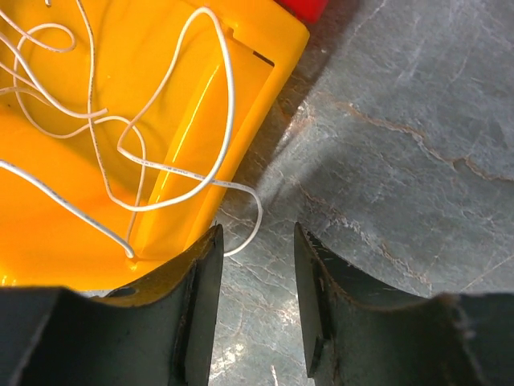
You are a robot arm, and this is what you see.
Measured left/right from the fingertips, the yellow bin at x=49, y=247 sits 77 millimeters left.
